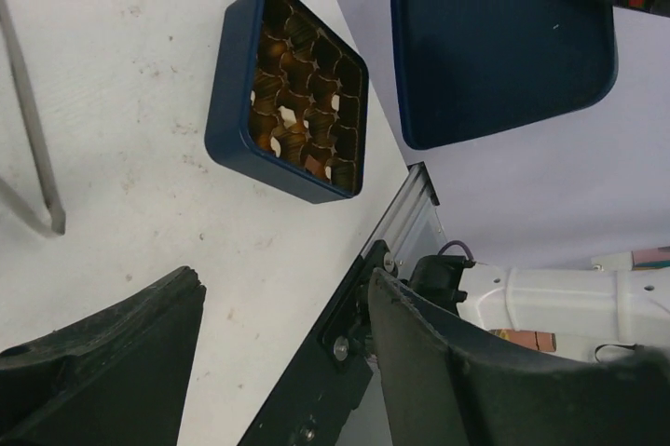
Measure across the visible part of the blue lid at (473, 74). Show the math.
Actual size ≈ 19.5 cm
Edges: (396, 74), (615, 74)
Apparent size = 615 - 396 = 219 px
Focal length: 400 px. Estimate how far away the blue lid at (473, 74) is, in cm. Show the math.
Depth = focal length * actual size / apparent size = 400 * 19.5 / 219 = 35.6 cm
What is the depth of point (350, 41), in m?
0.600
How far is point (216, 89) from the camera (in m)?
0.391
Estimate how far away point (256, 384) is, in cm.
40.9
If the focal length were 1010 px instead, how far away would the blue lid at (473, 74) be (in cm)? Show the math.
Depth = focal length * actual size / apparent size = 1010 * 19.5 / 219 = 89.9 cm
